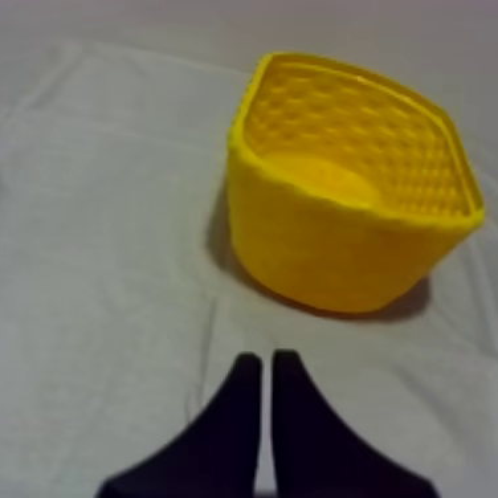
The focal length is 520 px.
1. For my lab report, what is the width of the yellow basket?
158 mm
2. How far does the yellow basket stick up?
105 mm
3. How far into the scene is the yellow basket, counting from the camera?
489 mm
